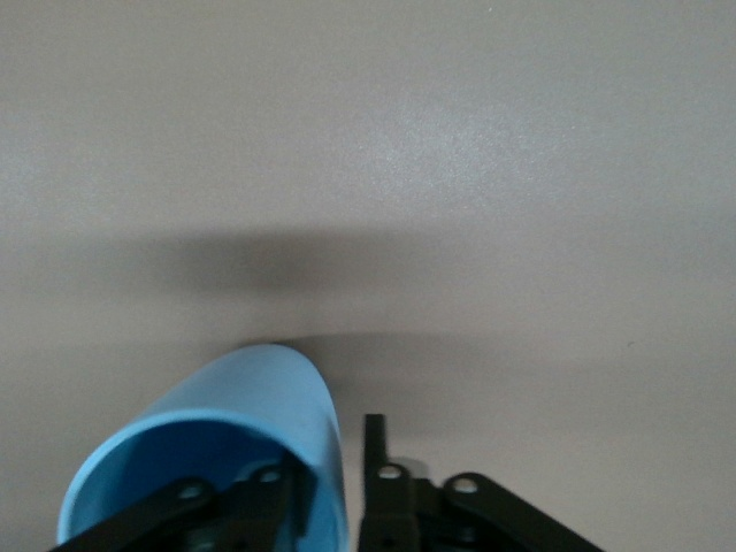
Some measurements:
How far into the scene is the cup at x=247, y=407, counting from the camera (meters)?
0.132 meters
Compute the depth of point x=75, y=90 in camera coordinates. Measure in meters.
0.196 meters
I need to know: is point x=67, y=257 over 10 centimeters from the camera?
yes
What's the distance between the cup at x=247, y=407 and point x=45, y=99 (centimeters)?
17.3 centimeters
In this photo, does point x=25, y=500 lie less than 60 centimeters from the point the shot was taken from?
yes
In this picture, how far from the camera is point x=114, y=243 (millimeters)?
207 millimeters
